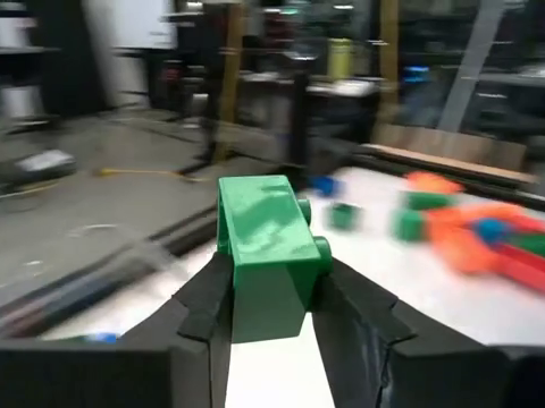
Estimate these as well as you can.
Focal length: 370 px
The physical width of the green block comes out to 2.2 centimeters.
